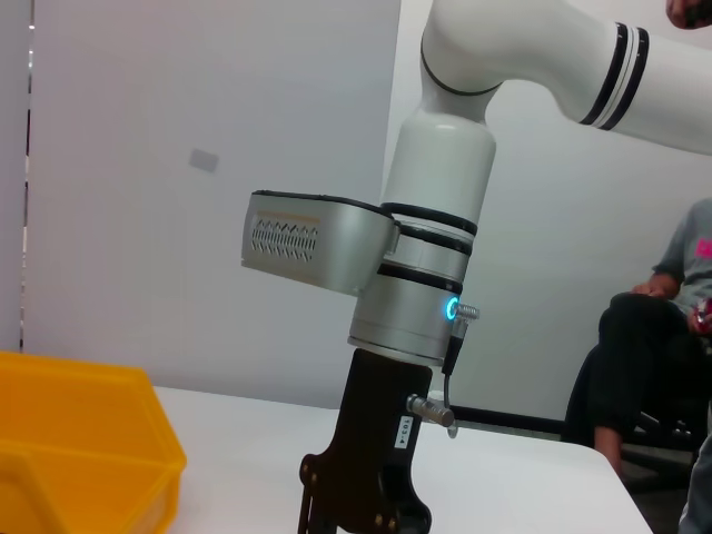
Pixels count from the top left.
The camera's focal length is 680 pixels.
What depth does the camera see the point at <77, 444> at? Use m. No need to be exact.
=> approximately 0.46m
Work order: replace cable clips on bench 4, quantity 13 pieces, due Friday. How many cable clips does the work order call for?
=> The work order calls for 13 pieces.
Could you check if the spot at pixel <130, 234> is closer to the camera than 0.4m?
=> no
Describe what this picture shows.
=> A white and silver robot arm with a dark gripper reaches over a white table, with a yellow-orange bin on the left and a seated person partly visible on the right.
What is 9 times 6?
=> 54
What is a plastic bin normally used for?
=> It is normally used for holding or sorting items.
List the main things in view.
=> Robot arm, gripper, plastic bin, white table, pale panels, seated person
